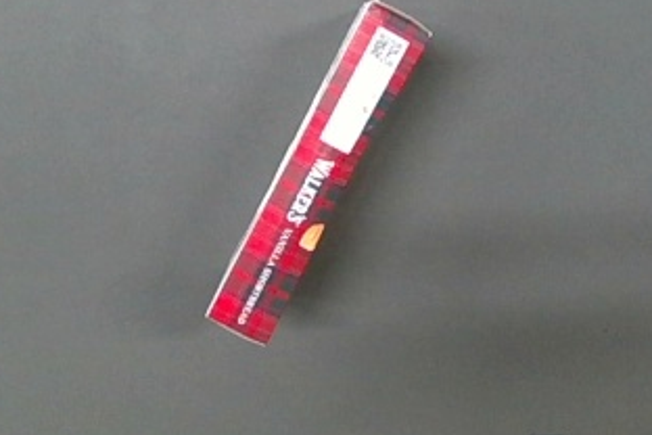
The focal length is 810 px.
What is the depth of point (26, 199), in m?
0.553
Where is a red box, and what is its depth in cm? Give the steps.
Position in the image: (318, 176)
Opposite edges: (236, 334), (401, 12)
Span in the image = sqrt((401 - 236)^2 + (334 - 12)^2) = 362 px
Real span: about 22.1 cm
Depth = focal length * real span / span in the image = 810 * 22.1 / 362 = 49.5 cm
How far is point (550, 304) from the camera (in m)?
0.570
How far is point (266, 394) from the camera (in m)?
0.576
